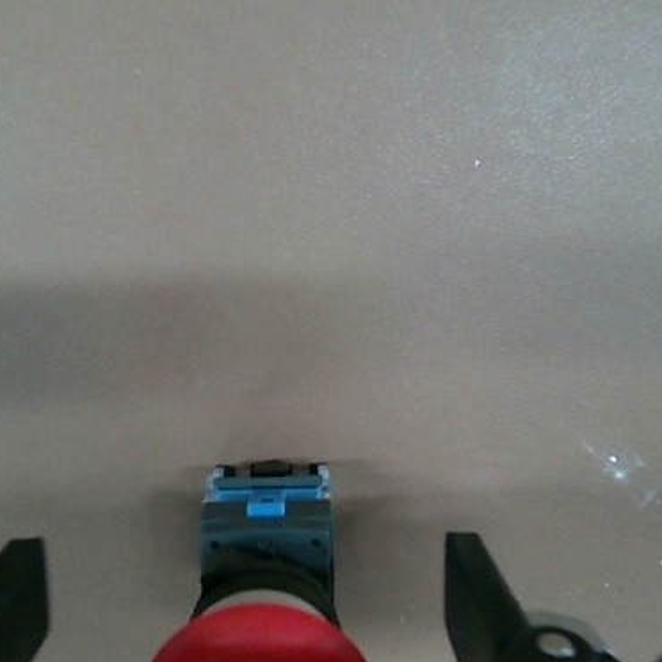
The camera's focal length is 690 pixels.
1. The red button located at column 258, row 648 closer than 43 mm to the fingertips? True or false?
false
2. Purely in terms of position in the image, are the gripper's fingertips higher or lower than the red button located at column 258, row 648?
higher
